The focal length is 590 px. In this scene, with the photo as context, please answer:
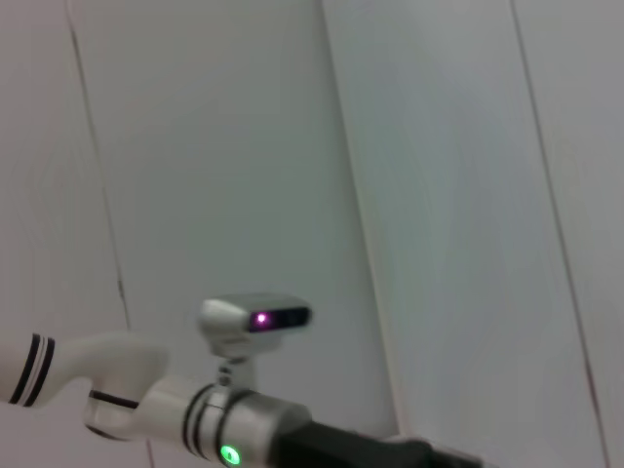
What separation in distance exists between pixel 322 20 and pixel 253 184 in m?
0.248

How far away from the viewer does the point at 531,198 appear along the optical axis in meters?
0.618

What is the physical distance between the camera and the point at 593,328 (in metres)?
0.569

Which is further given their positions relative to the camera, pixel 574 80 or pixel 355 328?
pixel 355 328

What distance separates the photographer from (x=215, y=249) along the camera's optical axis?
2.659 ft

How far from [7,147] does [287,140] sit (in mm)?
351

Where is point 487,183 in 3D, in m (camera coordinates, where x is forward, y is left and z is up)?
(0.670, -0.191, 0.059)

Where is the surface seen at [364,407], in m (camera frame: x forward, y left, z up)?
(0.890, -0.068, -0.258)

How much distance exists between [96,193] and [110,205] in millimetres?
23

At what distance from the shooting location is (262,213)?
2.709 feet

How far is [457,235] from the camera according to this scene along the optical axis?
2.377 feet

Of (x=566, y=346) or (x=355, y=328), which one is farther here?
(x=355, y=328)

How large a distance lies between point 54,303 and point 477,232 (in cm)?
52.2

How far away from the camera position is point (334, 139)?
0.859 meters

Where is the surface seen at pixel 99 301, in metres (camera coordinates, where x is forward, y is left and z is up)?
(0.754, 0.277, -0.084)

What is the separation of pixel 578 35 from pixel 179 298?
56.0 centimetres

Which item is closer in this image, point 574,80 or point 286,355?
point 574,80

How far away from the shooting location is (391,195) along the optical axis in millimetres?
828

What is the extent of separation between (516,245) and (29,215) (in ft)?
1.896

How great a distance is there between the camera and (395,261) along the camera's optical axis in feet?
2.737

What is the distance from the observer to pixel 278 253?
83.7cm
